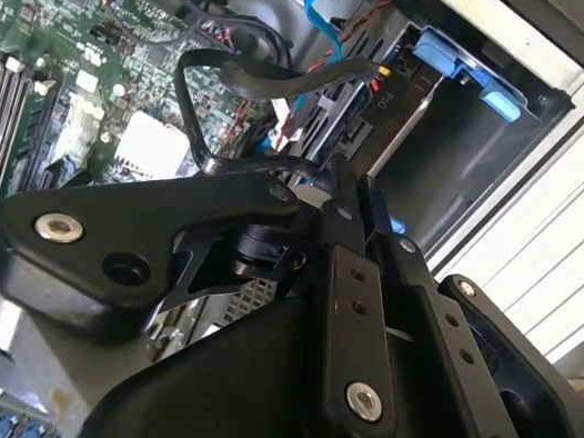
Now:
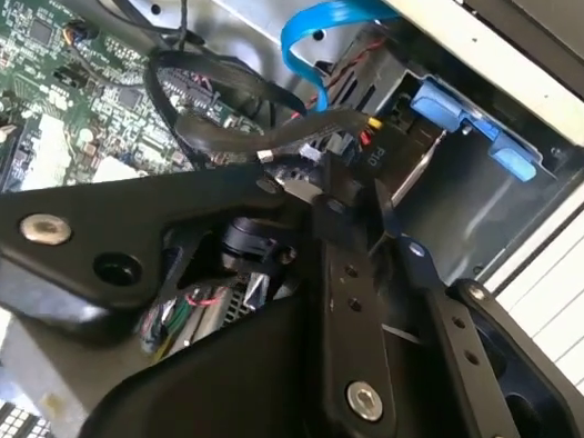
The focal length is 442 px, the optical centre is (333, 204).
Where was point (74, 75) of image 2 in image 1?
[108, 32]
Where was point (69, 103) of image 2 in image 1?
[103, 60]
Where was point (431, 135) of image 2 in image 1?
[430, 80]
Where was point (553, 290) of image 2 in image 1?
[549, 245]
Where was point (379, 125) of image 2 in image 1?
[387, 72]
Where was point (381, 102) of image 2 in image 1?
[387, 50]
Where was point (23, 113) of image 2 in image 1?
[62, 69]
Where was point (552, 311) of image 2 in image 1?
[548, 265]
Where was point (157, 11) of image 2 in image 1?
out of view
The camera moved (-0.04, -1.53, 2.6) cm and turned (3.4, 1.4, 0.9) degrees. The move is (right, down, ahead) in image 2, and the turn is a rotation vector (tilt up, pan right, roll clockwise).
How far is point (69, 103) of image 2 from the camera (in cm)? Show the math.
Match in image 1: (103, 60)
Lens distortion: small
Without the rotation = (103, 60) rotated by (-3.4, -1.4, -0.9) degrees = (91, 90)
Parallax in x = 91 - 69 = 22 px
Pixels from centre = 91 - 333 = -242 px
Depth = (focal length × move right - pixels from centre × move ahead) / parallax = (442 × (-0.04) - (-242) × 2.6) / 22 = (-17.68 - (-629.2)) / 22 = 611.52 / 22 = 27.8 cm
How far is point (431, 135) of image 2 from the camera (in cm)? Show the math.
Match in image 1: (430, 80)
Lens distortion: small
Without the rotation = (430, 80) rotated by (-3.4, -1.4, -0.9) degrees = (416, 107)
Parallax in y = 107 - 135 = -28 px
Pixels from centre = 107 - 204 = -97 px
Depth = (focal length × move down - pixels from centre × move ahead) / parallax = (442 × (-1.53) - (-97) × 2.6) / (-28) = (-676.26 - (-252.2)) / (-28) = -424.06 / (-28) = 15.1 cm
